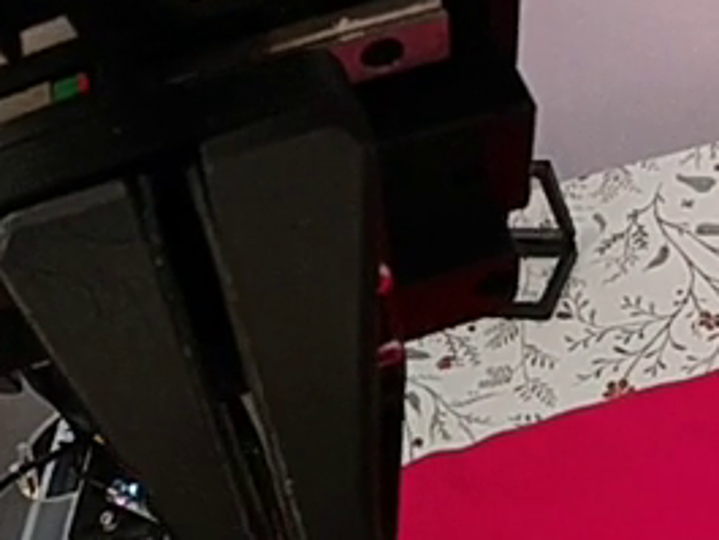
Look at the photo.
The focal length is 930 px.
In terms of distance to the camera, between the surface at [297, 194] and the surface at [584, 137] the larger belongs to the surface at [584, 137].
The surface at [424, 126] is at a depth of 5 inches.
From the viewpoint, the surface at [633, 12] is farther than the surface at [552, 525] by approximately 9 inches.
Of the surface at [164, 278] and the surface at [538, 386], the one farther from the camera is the surface at [538, 386].
